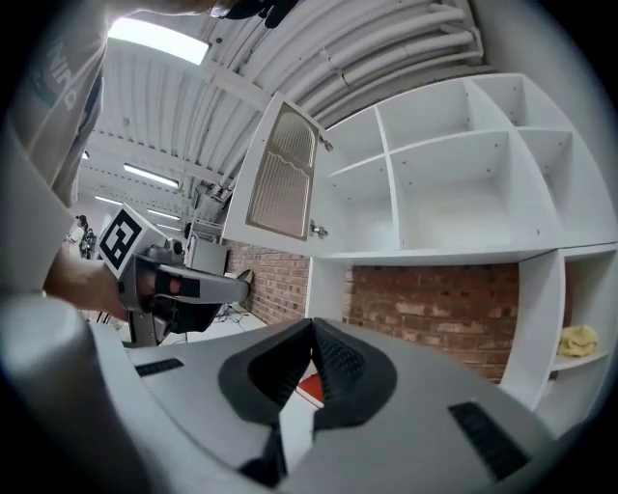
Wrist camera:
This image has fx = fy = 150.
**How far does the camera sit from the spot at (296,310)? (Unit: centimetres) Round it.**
95

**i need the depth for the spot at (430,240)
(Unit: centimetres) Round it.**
46

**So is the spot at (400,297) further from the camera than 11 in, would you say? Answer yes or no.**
Yes.

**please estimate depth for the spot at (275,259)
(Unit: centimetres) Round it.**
123

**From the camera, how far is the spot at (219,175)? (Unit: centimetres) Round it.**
245

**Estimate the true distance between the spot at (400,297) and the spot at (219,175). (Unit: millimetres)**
3376

